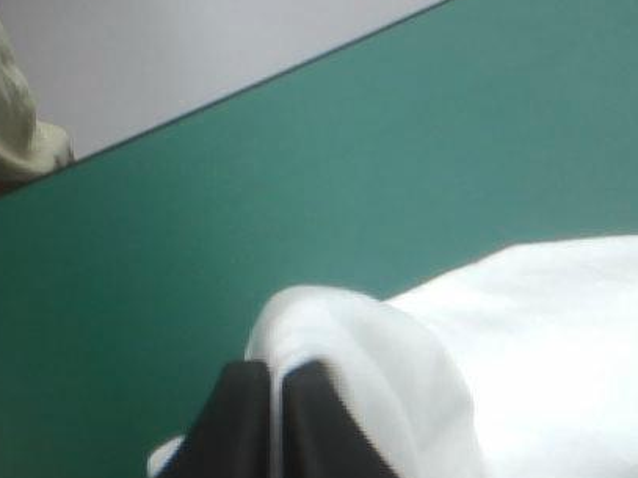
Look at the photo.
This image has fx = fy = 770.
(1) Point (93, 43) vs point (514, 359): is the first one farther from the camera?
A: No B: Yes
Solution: B
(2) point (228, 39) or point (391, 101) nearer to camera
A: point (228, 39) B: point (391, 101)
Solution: B
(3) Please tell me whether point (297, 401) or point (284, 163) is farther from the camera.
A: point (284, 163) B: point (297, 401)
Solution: A
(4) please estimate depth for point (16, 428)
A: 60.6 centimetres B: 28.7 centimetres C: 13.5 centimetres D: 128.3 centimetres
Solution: B
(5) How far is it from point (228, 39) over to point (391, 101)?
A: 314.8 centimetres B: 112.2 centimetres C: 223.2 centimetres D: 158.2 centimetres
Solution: B
